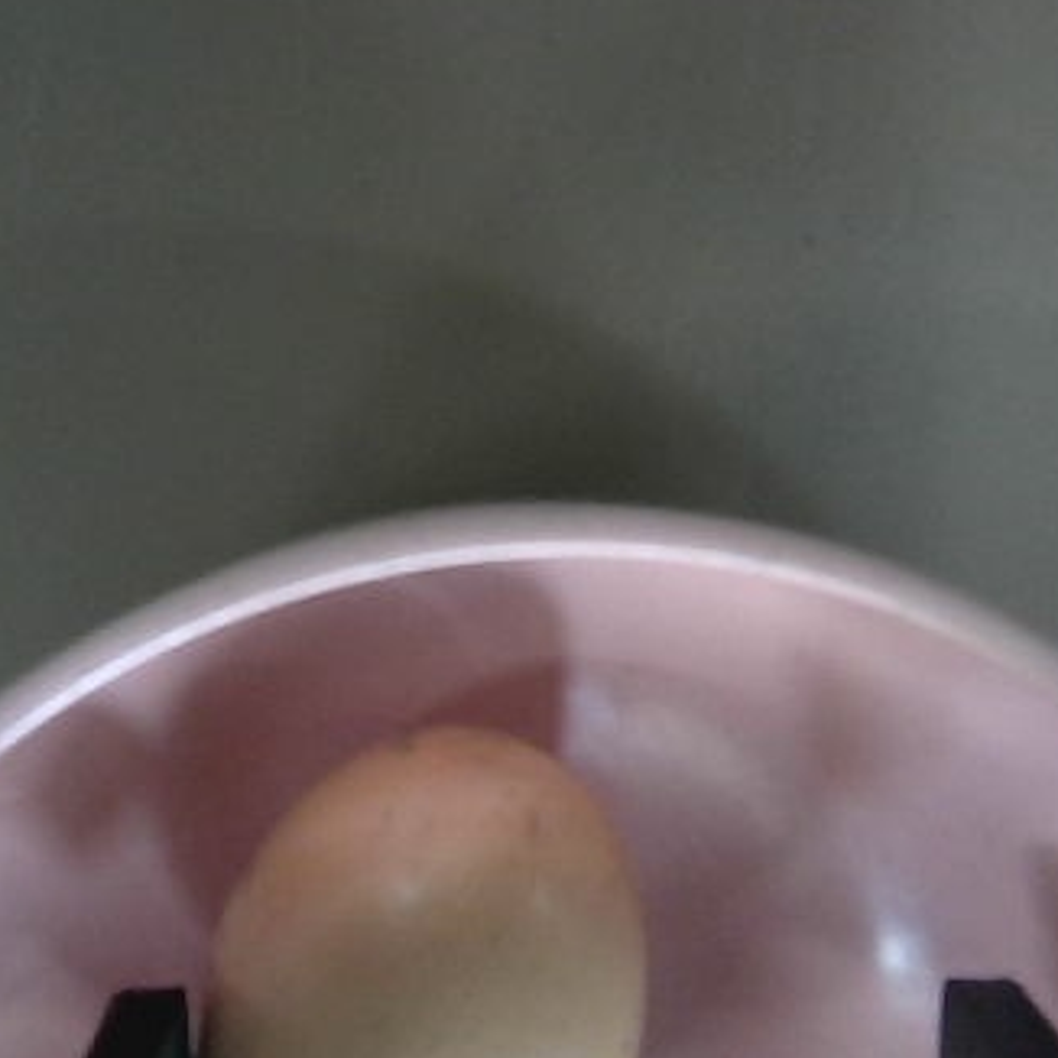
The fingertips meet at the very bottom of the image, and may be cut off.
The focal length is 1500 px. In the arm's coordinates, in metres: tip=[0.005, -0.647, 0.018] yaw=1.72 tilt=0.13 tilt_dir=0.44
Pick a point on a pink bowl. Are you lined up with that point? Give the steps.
Pink bowl: pixel (874, 799)
Going straight down, the gripper lands at: (556, 1043)
Offset right in the picture: about 0.034 m
Offset up in the picture: about 0.024 m
Picture right, in the arm's axes = (cos(yaw), sin(yaw)) = (cos(1.72), sin(1.72)) = (-0.149, 0.989)
Picture up, in the arm's axes = (-sin(yaw), cos(yaw)) = (-0.989, -0.149)
Move = offset right * picture right + offset up * picture up = 0.034 * (-0.149, 0.989) + 0.024 * (-0.989, -0.149) = (-0.029, 0.030) m
New position = tip + move = (0.005, -0.647) + (-0.029, 0.030) = (-0.024, -0.617) m
Length of the move = sqrt((-0.029)^2 + 0.030^2) = 0.042 m
Lined up (within 0.02 m)? 0.042 >= 0.02, so no
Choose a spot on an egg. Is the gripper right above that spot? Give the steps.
Egg: pixel (420, 1027)
Going straight down, the gripper lands at: (556, 1043)
Offset right in the picture: about -0.016 m
Offset up in the picture: about 0.017 m
Picture right, in the arm's axes = (cos(yaw), sin(yaw)) = (cos(1.72), sin(1.72)) = (-0.149, 0.989)
Picture up, in the arm's axes = (-sin(yaw), cos(yaw)) = (-0.989, -0.149)
Move = offset right * picture right + offset up * picture up = -0.016 * (-0.149, 0.989) + 0.017 * (-0.989, -0.149) = (-0.014, -0.018) m
New position = tip + move = (0.005, -0.647) + (-0.014, -0.018) = (-0.009, -0.665) m
Length of the move = sqrt((-0.014)^2 + (-0.018)^2) = 0.023 m
Lined up (within 0.02 m)? 0.023 >= 0.02, so no
